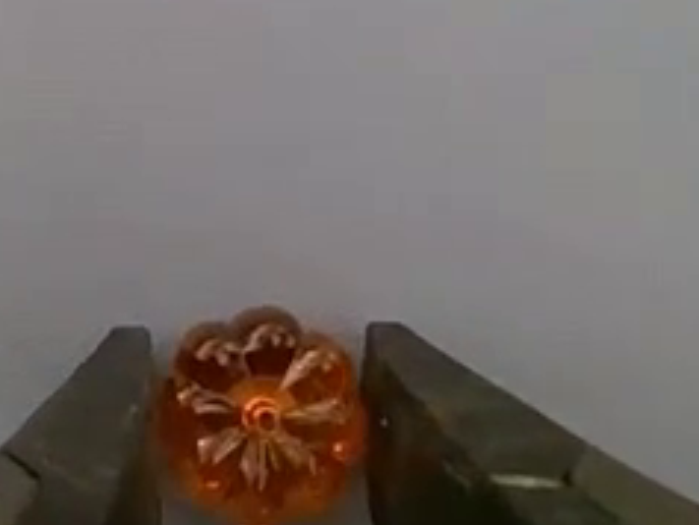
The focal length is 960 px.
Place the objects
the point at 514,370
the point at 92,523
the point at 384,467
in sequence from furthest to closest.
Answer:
the point at 514,370, the point at 384,467, the point at 92,523

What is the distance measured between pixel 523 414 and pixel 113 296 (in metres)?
0.048

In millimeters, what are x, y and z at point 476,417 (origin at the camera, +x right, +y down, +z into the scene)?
(10, 13, 85)

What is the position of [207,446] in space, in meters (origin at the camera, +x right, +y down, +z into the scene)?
(-0.015, 0.019, 0.099)

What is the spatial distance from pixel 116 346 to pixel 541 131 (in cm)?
5.7

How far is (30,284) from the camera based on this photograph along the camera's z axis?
0.107 metres

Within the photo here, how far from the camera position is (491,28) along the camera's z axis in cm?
12.1

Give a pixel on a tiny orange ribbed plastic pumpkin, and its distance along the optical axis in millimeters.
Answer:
[255, 423], 99 millimeters

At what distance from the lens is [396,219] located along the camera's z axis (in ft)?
0.381

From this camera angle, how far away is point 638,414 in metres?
0.119

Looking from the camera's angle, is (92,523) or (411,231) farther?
(411,231)

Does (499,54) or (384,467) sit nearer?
(384,467)

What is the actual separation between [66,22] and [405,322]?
5.4 cm

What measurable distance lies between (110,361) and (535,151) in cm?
5.7

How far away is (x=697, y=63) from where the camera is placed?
12.5 cm

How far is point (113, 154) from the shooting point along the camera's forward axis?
0.110m

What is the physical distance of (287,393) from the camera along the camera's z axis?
3.93 inches

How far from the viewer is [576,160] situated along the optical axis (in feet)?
0.396
